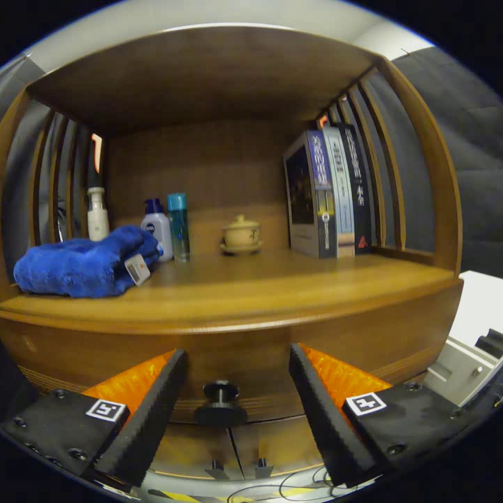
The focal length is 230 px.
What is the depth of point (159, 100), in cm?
34.2
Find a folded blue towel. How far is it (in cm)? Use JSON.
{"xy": [82, 265], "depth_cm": 20.3}
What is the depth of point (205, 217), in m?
0.530
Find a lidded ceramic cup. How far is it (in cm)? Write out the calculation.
Location: (241, 235)
Edges: (222, 236), (260, 232)
Size in pixels = sqrt((260 - 222)^2 + (236 - 232)^2) = 38 px
Actual size: about 7.8 cm
Distance = focal length * actual size / size in pixels = 230 * 7.8 / 38 = 47.2 cm
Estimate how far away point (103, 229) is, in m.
0.426
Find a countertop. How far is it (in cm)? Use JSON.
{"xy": [235, 290], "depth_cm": 22.9}
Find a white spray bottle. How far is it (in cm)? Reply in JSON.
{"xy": [97, 215], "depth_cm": 41.4}
